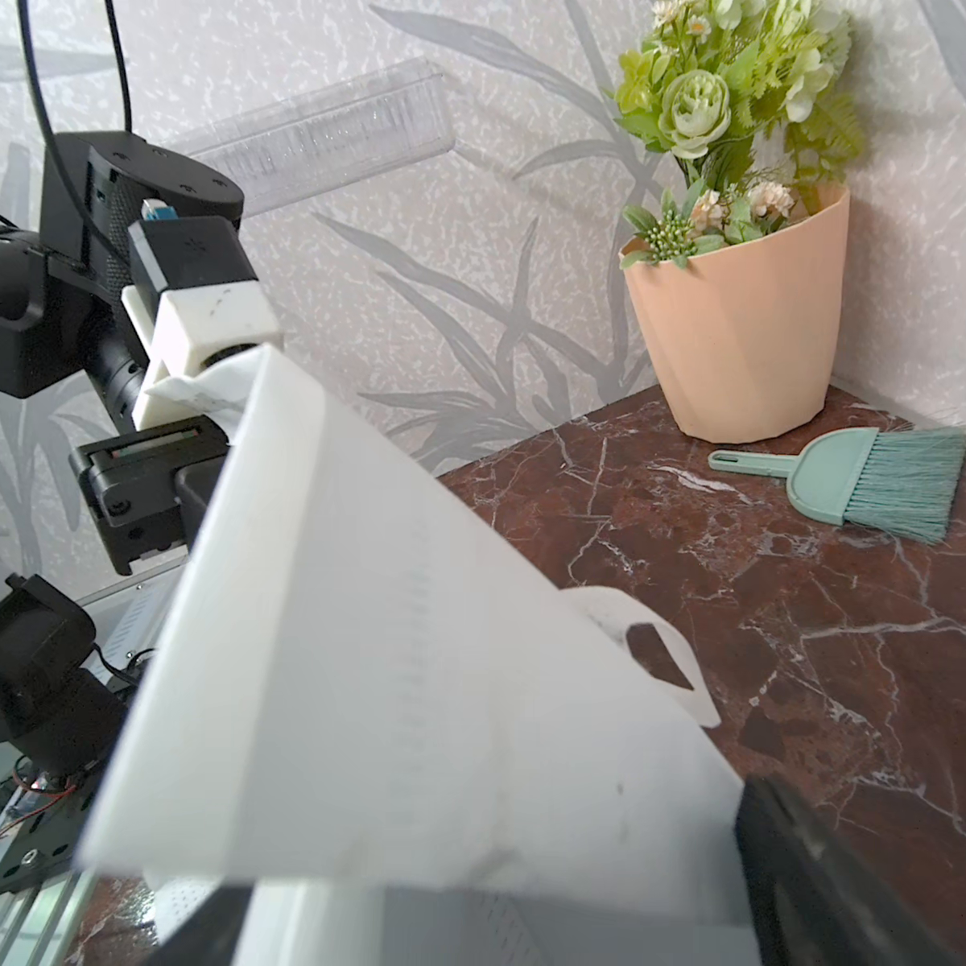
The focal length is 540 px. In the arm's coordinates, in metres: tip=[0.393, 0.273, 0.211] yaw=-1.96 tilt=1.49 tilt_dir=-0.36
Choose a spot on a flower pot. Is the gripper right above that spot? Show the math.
Flower pot: pixel (740, 319)
Where the gripper would land: below the picture
Error right in the picture ≈ 0.137 m
Error up in the picture ≈ 0.401 m
Picture right, in the arm's axes = (cos(yaw), sin(yaw)) = (cos(-1.96), sin(-1.96)) = (-0.379, -0.925)
Picture up, in the arm's axes = (-sin(yaw), cos(yaw)) = (0.925, -0.379)
Move = error right × picture right + error up × picture up = 0.137 × (-0.379, -0.925) + 0.401 × (0.925, -0.379) = (0.319, -0.279) m
Target = tip + move = (0.393, 0.273) + (0.319, -0.279) = (0.712, -0.006) m
Distance to move = √(0.319² + (-0.279)²) = 0.424 m
Lined up (within 0.02 m)? 0.424 ≥ 0.02, so no
